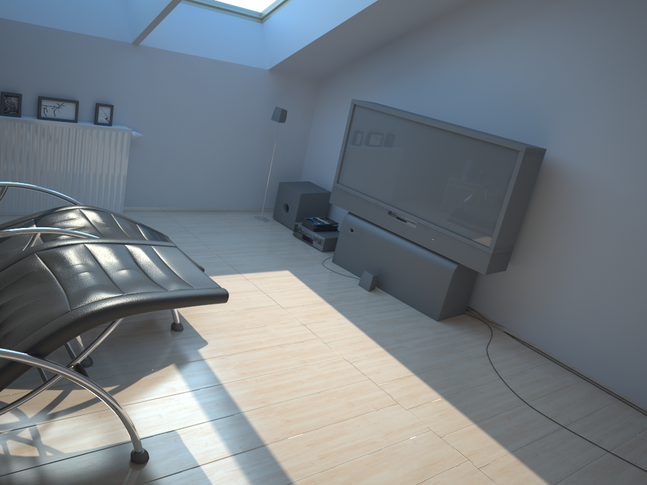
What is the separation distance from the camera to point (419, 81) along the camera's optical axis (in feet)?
16.4

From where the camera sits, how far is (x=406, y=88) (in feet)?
16.8

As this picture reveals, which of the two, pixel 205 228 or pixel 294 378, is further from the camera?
pixel 205 228

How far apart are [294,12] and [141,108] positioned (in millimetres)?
1684

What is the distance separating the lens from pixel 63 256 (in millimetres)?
2397

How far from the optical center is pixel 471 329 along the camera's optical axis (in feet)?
14.3

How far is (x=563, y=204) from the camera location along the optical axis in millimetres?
4025

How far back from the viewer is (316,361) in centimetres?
339

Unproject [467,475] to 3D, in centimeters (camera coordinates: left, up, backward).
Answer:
(-69, -111, -268)

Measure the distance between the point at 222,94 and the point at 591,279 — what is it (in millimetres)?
3644

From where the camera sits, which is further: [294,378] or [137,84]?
[137,84]

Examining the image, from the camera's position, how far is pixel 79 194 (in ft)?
15.9

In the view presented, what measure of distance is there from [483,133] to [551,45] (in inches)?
30.5

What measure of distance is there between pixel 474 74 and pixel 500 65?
0.79ft

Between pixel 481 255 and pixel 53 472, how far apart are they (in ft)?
9.90

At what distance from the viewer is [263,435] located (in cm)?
264

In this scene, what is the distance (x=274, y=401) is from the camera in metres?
2.91

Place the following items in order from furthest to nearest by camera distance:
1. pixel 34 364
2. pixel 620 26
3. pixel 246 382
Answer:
pixel 620 26 > pixel 246 382 > pixel 34 364

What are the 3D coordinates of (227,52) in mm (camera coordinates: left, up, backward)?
(921, 1820, -5355)

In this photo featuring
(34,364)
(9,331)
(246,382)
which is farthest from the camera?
(246,382)

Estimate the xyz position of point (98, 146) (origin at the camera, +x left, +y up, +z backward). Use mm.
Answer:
(1916, 822, -4780)

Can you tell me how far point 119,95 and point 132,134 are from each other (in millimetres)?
348

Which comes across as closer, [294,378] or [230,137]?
[294,378]
